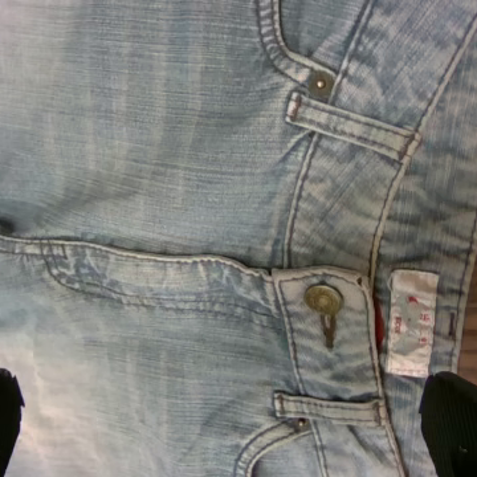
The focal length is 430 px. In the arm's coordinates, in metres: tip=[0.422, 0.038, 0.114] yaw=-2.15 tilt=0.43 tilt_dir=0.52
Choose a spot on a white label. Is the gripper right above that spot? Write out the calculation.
White label: at (414, 284)
Going straight down, the gripper lands at: (318, 254)
Gap right in the image ~ 0.042 m
Gap up in the image ~ -0.008 m
Image right, in the arm's axes = (cos(yaw), sin(yaw)) = (cos(-2.15), sin(-2.15)) = (-0.547, -0.837)
Image up, in the arm's axes = (-sin(yaw), cos(yaw)) = (0.837, -0.547)
Move = gap right * image right + gap up * image up = 0.042 * (-0.547, -0.837) + (-0.008) * (0.837, -0.547) = (-0.030, -0.031) m
Goal = tip + move = (0.422, 0.038) + (-0.030, -0.031) = (0.392, 0.007) m
Distance to move = sqrt((-0.030)**2 + (-0.031)**2) = 0.043 m
Lined up (within 0.02 m)? 0.043 >= 0.02, so no
